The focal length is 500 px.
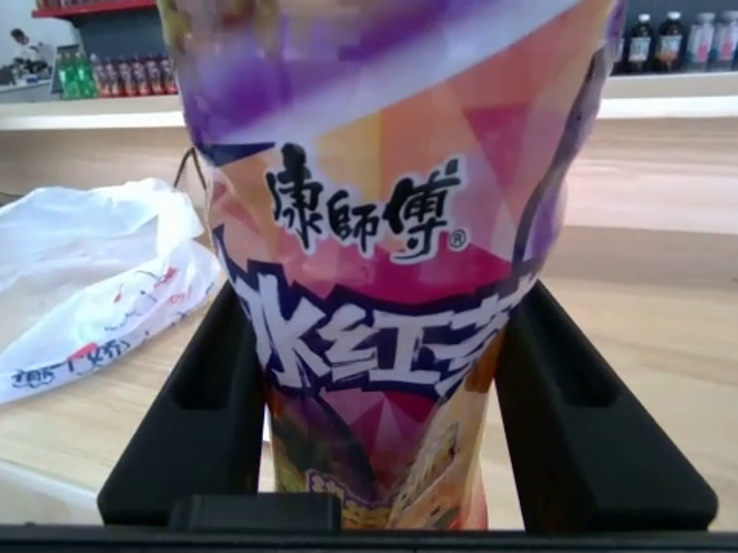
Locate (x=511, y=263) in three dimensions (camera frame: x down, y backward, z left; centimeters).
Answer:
(-0.2, -7.6, -2.1)

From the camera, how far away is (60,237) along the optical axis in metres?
0.574

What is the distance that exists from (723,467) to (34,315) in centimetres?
62.5

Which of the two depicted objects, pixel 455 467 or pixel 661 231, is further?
pixel 661 231

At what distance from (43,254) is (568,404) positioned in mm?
652

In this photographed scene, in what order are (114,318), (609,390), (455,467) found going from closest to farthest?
1. (609,390)
2. (455,467)
3. (114,318)

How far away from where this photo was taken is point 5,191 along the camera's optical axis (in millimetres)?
931

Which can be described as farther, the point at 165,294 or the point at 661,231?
the point at 661,231

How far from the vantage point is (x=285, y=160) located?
63 millimetres

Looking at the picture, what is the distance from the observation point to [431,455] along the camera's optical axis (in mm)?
101

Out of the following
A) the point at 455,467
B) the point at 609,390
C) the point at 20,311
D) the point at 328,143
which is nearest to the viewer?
the point at 328,143

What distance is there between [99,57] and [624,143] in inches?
97.01

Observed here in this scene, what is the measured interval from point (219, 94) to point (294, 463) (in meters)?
0.076

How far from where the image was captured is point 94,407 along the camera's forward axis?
0.396 metres

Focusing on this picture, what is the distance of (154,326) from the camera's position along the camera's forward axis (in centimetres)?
45.9

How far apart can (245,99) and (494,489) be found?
31.0 cm

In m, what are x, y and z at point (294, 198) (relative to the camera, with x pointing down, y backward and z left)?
(-0.010, -0.066, 0.010)

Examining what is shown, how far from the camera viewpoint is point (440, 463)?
104 mm

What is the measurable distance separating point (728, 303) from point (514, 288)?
52.3 centimetres

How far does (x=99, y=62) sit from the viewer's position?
87.24 inches

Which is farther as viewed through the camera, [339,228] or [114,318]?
[114,318]

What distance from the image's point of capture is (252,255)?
75mm

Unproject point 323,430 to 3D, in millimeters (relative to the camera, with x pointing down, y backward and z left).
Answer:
(29, -94, 9)
